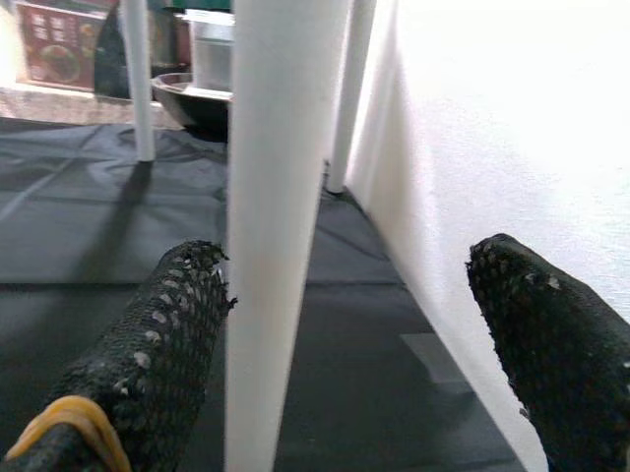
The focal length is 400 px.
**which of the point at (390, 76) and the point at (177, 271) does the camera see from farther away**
That would be the point at (390, 76).

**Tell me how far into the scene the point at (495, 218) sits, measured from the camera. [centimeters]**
It's 34.5 cm away.

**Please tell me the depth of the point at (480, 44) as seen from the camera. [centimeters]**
Roughly 37.8 cm from the viewpoint.

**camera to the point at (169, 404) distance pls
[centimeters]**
I'd estimate 6.4 cm.

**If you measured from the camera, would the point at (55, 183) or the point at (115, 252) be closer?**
The point at (115, 252) is closer.

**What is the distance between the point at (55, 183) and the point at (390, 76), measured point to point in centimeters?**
It's about 49.6 cm.

